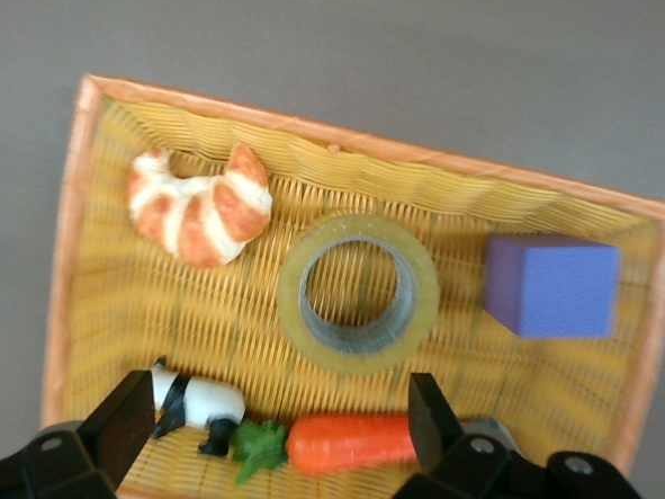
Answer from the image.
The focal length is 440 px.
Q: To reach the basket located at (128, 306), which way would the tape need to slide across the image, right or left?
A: left
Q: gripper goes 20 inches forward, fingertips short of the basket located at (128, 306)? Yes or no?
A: no
